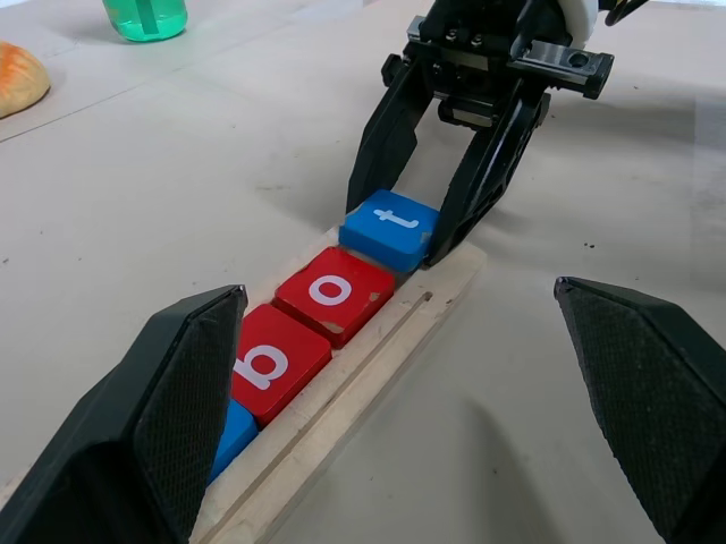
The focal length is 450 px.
Which of these two is further from the camera: the long pale wooden tray at x=374, y=367, the point at x=271, y=207? Answer in a sentence.
Answer:
Between the long pale wooden tray at x=374, y=367 and the point at x=271, y=207, the one lying at greater depth is the point at x=271, y=207.
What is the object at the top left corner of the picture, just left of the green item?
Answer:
It is a rounded, golden-brown object that looks like a bread roll, partly cut off by the edge.
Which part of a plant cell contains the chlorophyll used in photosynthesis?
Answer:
The chloroplast
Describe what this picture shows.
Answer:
A black robotic gripper holds a blue letter tile at the end of a wooden rack containing red and blue tiles on a pale tabletop, with another gripper's dark fingers in the foreground.
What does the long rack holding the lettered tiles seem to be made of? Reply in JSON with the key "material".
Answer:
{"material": "wood"}
